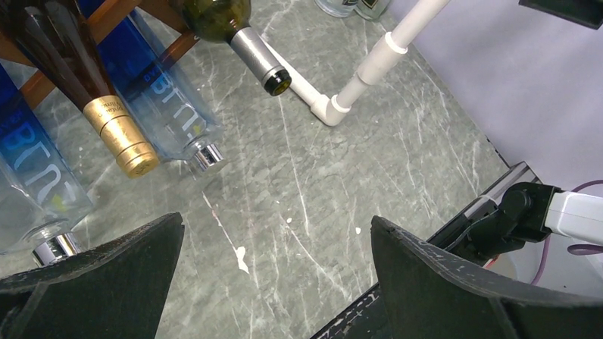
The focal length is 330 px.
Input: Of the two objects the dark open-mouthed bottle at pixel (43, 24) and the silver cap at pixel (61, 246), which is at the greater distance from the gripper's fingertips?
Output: The dark open-mouthed bottle
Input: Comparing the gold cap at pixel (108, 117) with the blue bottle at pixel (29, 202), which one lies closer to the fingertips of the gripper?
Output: The gold cap
